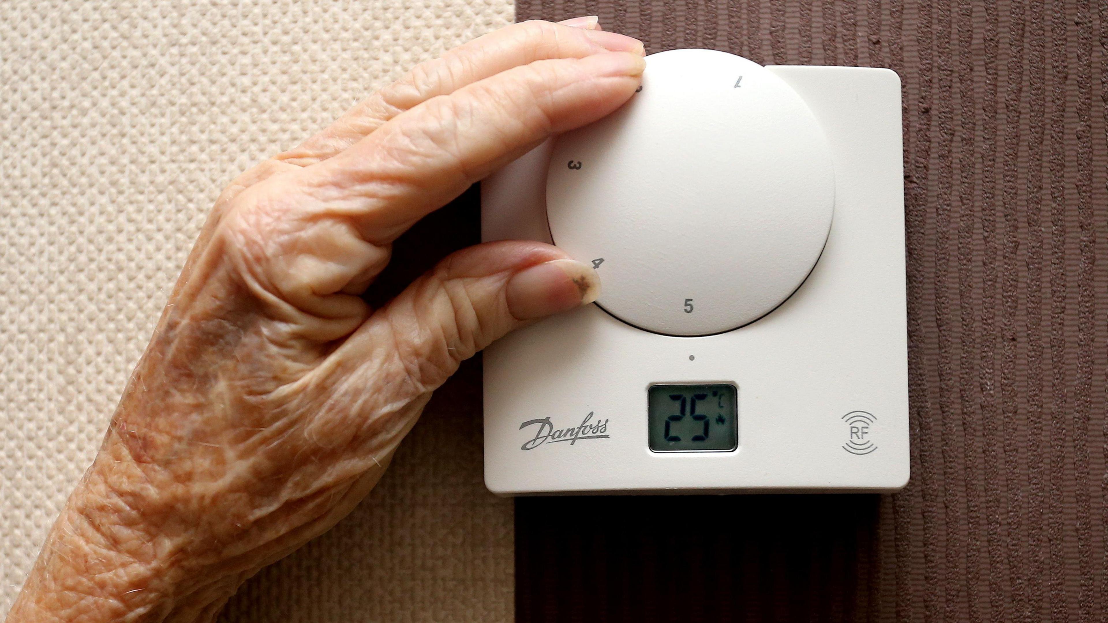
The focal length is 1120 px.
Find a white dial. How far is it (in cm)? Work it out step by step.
Position in the image: (695, 194)
Edge pixels: (597, 300), (799, 97)
Span in pixels = sqrt((799 - 597)**2 + (300 - 97)**2) = 286 px
Actual span ~ 5.7 cm
Distance from the camera = focal length * actual span / span in pixels = 1120 * 5.7 / 286 = 22.3 cm
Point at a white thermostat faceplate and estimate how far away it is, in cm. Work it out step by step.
Position in the image: (711, 290)
Edge pixels: (595, 489), (841, 70)
Span in pixels = sqrt((841 - 595)**2 + (489 - 70)**2) = 486 px
Actual span ~ 9.7 cm
Distance from the camera = focal length * actual span / span in pixels = 1120 * 9.7 / 486 = 22.4 cm
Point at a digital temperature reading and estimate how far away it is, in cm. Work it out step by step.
Position in the image: (692, 417)
Edge pixels: (647, 416), (737, 419)
Span in pixels = sqrt((737 - 647)**2 + (419 - 416)**2) = 90 px
Actual span ~ 1.8 cm
Distance from the camera = focal length * actual span / span in pixels = 1120 * 1.8 / 90 = 22.4 cm
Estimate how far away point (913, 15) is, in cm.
25.4
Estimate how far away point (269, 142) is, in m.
0.254
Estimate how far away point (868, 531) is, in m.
0.246
